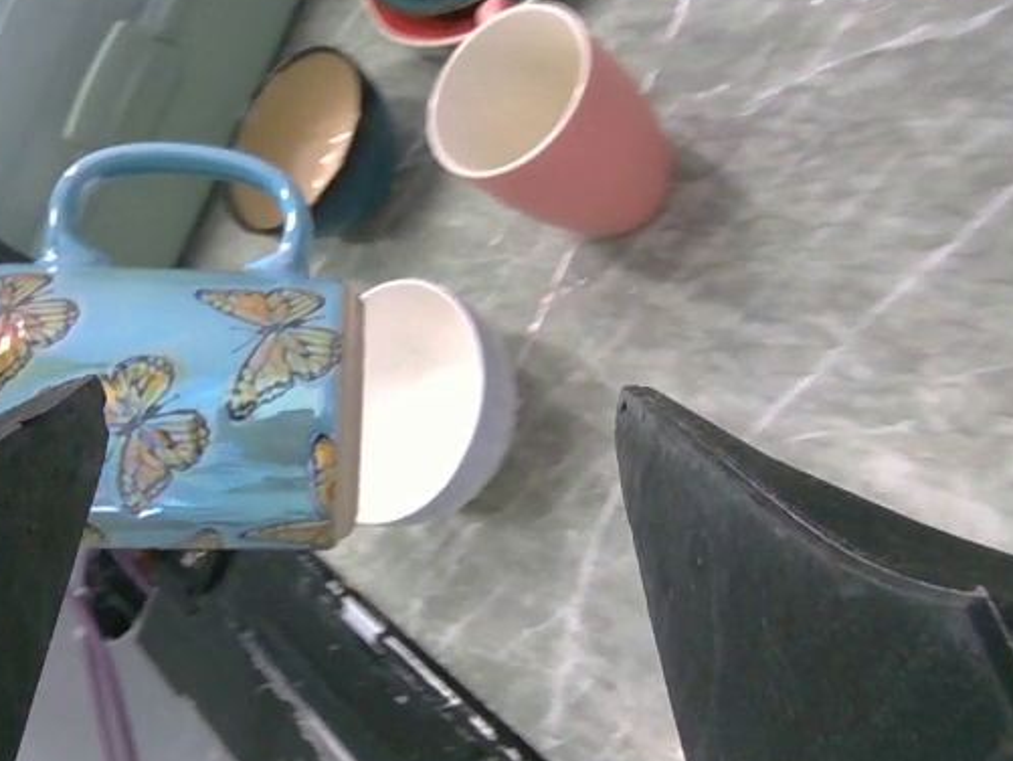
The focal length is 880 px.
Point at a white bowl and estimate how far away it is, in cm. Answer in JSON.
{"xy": [435, 365], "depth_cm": 44.8}
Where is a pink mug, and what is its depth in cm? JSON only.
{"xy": [548, 71], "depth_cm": 40.6}
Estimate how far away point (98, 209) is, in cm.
63.4
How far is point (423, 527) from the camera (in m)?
0.463
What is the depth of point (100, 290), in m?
0.253
